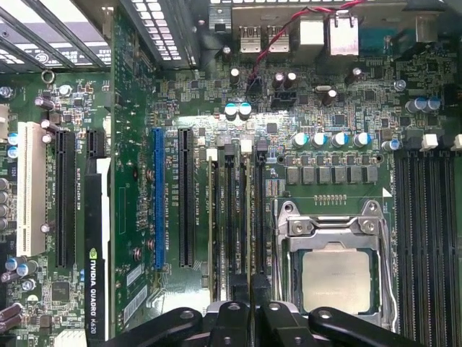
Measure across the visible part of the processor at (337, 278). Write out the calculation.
Real span ~ 4.4 cm
Endpoints: (302, 278), (370, 278)
Span in pixels = 370 - 302 = 68 px
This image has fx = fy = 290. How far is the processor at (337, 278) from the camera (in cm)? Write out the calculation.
Distance from the camera = focal length * real span / span in pixels = 290 * 4.4 / 68 = 18.8 cm
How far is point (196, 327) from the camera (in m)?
0.101
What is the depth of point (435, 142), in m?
0.173
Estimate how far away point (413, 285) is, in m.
0.188
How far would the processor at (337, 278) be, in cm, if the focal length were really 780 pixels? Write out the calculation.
Distance from the camera = focal length * real span / span in pixels = 780 * 4.4 / 68 = 50.5 cm
